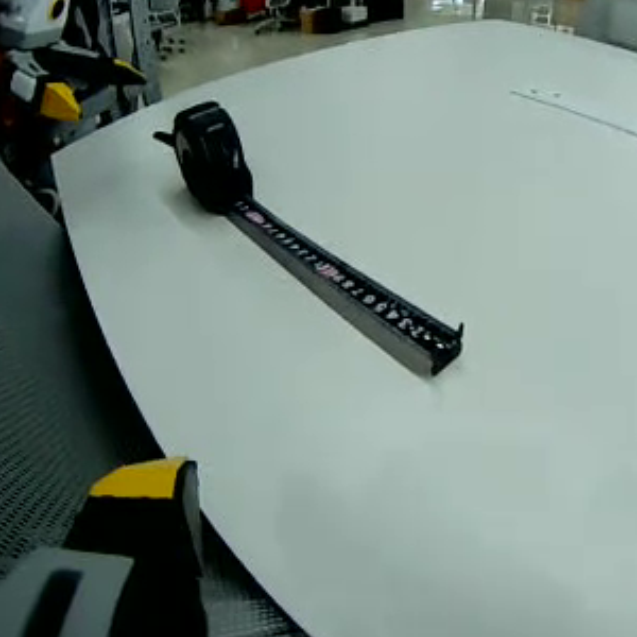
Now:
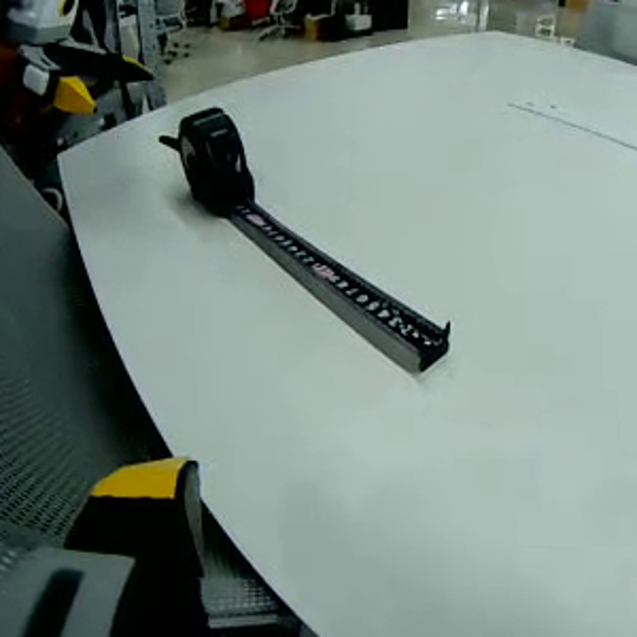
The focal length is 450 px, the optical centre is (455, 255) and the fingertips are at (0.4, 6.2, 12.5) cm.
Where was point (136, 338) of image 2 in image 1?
[132, 342]
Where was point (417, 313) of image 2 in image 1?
[427, 314]
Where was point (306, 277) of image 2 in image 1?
[309, 276]
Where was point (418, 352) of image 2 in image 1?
[430, 355]
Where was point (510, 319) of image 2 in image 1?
[522, 316]
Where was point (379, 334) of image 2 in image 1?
[387, 336]
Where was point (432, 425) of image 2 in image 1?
[441, 424]
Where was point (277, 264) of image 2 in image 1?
[277, 263]
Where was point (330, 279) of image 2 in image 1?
[334, 278]
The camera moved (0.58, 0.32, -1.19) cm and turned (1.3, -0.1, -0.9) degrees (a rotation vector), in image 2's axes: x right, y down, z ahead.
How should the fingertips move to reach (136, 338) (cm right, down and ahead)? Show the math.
In image 1: (132, 342)
Lens distortion: too large to triangulate
Depth by eye ≈ 24.3 cm
Right of the camera ≈ -21.4 cm
Down from the camera ≈ 5.6 cm
Offset = (right, down, depth) - fingertips = (-21.4, 5.6, 24.3) - (0.4, 6.2, 12.5) = (-21.8, -0.6, 11.8) cm
Is that point where the fingertips would close? no
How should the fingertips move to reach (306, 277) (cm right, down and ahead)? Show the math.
In image 1: (309, 276)
Lens distortion: small
With the camera's turn undone = (309, 276) rotated by (-1.3, 0.1, 0.9) degrees = (309, 284)
Parallax in y = 284 - 277 = 7 px, too small to triangulate
Depth by eye ≈ 29.7 cm
Right of the camera ≈ -10.2 cm
Down from the camera ≈ 1.5 cm
Offset = (right, down, depth) - fingertips = (-10.2, 1.5, 29.7) - (0.4, 6.2, 12.5) = (-10.6, -4.7, 17.2) cm
Is that point where the fingertips would close? no
